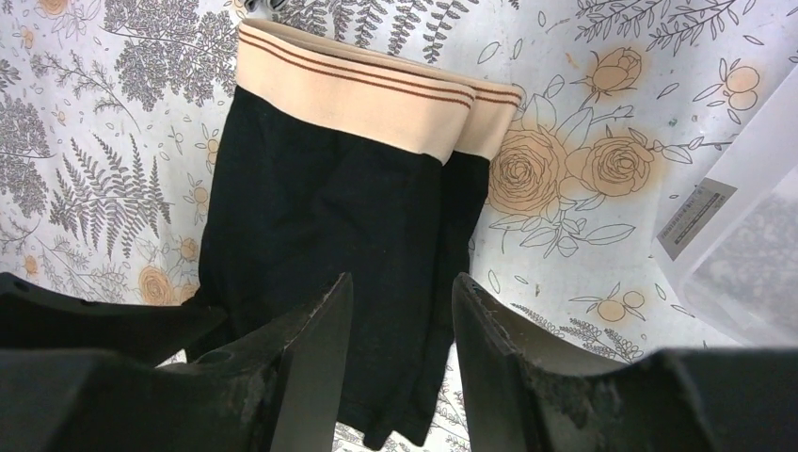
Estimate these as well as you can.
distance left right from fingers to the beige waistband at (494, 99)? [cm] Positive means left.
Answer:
-4.3
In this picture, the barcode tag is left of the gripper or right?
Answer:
right
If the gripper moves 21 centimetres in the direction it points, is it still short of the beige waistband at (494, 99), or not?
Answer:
no
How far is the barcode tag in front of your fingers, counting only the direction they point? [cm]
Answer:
2.1
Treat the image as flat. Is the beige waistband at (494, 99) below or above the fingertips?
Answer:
above
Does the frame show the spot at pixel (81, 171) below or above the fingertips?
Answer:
above
